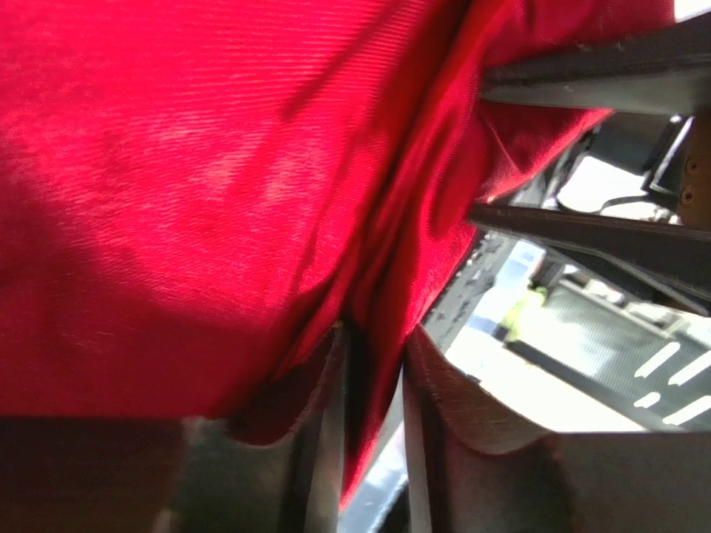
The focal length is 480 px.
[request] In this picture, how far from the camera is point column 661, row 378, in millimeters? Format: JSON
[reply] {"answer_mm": 2840}
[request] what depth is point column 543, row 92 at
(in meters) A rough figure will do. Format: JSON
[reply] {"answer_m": 0.13}
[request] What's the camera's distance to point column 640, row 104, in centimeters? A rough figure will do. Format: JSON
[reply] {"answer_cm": 13}
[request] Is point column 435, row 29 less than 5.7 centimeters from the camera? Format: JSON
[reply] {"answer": false}
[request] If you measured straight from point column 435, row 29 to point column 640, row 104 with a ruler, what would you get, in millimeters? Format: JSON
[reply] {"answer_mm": 66}
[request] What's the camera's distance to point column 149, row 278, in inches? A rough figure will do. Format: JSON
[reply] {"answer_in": 3}
